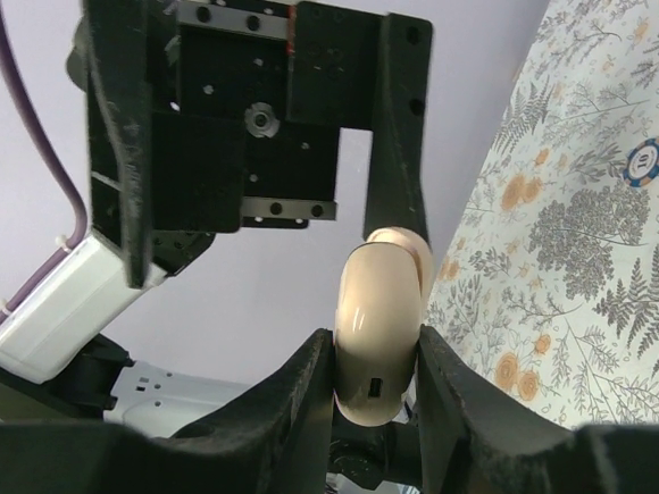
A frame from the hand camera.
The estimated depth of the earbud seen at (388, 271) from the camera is 12.8 cm.
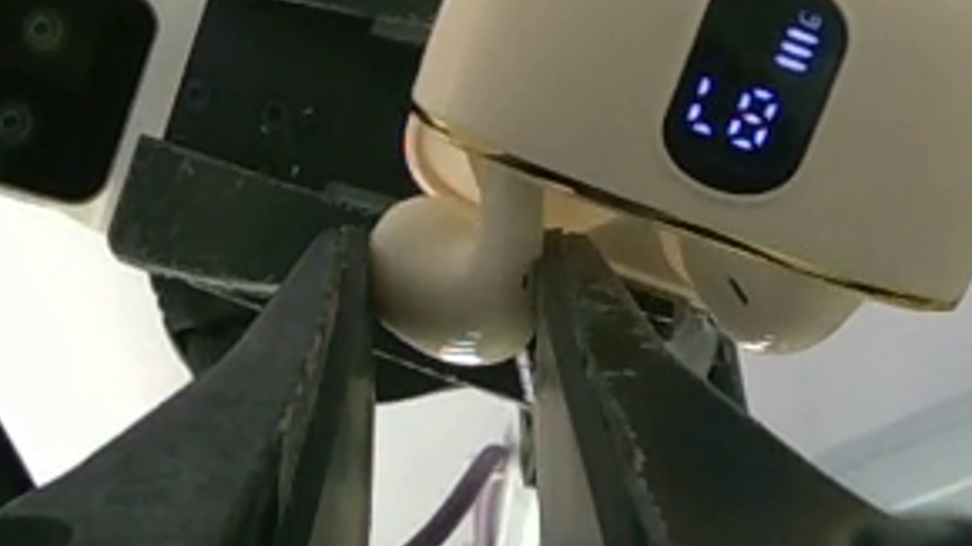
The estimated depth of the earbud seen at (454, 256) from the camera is 13.5 cm.
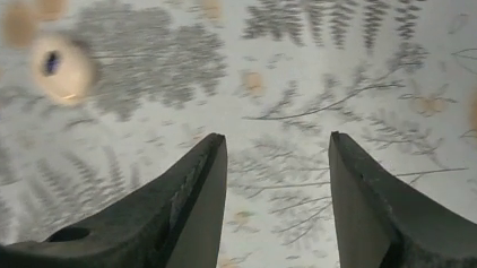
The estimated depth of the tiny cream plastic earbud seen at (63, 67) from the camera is 34.9 cm.
